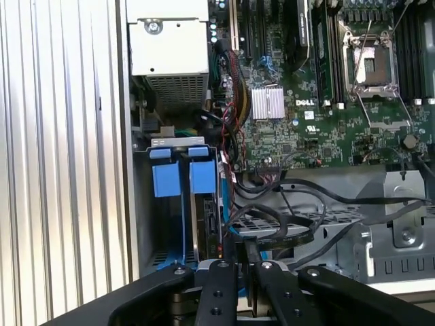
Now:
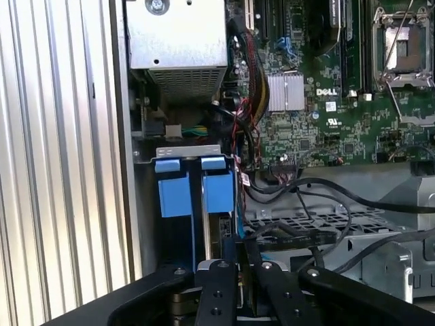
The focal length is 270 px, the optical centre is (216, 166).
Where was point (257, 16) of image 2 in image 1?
[242, 39]
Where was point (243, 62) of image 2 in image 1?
[230, 77]
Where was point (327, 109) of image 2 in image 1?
[306, 117]
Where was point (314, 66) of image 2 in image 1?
[293, 81]
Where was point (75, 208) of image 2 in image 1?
[80, 207]
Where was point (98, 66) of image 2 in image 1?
[105, 82]
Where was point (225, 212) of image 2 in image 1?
[208, 194]
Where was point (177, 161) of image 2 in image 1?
[168, 149]
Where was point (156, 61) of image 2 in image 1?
[152, 69]
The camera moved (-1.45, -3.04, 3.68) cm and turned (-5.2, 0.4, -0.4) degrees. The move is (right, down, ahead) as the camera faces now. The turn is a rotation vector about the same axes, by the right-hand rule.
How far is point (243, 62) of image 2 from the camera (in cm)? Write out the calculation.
In image 1: (230, 77)
Lens distortion: small
Without the rotation = (230, 77) rotated by (5.2, -0.4, 0.4) degrees = (229, 49)
Shift in x = 229 − 243 = -14 px
Pixels from centre = 229 − 216 = 13 px
Depth = (focal length × move right − pixels from centre × move ahead) / shift = (270 × (-1.45) − 13 × 3.68) / (-14) = (-391.5 − 47.84) / (-14) = -439.34 / (-14) = 31.4 cm
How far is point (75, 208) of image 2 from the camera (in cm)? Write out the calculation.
In image 1: (80, 207)
Lens distortion: small
Without the rotation = (80, 207) rotated by (5.2, -0.4, 0.4) degrees = (79, 181)
Shift in y = 181 − 208 = -27 px
Pixels from centre = 181 − 166 = 15 px
Depth = (focal length × move down − pixels from centre × move ahead) / shift = (270 × (-3.04) − 15 × 3.68) / (-27) = (-820.8 − 55.2) / (-27) = -876 / (-27) = 32.4 cm
